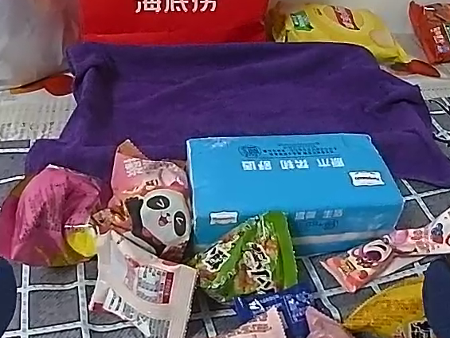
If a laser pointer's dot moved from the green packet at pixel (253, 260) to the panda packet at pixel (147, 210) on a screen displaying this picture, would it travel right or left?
left

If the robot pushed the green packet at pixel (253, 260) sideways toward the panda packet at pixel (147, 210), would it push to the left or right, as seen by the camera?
left

